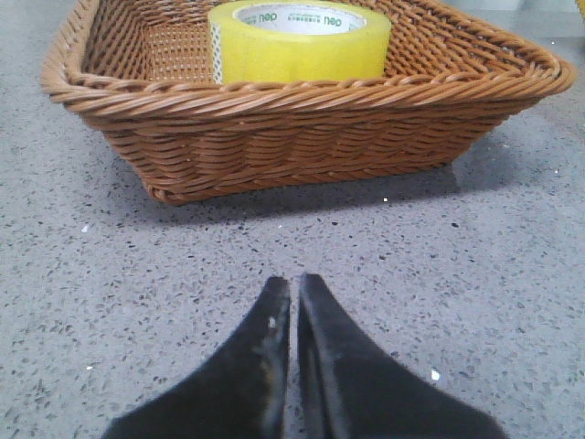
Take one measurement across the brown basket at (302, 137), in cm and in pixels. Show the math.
Real size ≈ 19.9 cm
Edges: (56, 101), (537, 101)
Apparent size = 537 - 56 = 481 px
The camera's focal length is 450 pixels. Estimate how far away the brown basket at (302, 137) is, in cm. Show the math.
Depth = focal length × real size / apparent size = 450 × 19.9 / 481 = 18.6 cm
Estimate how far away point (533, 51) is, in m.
0.24
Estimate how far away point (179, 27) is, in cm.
41.3
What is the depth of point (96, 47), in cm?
21.6
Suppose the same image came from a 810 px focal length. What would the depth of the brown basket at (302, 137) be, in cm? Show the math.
Depth = focal length × real size / apparent size = 810 × 19.9 / 481 = 33.5 cm
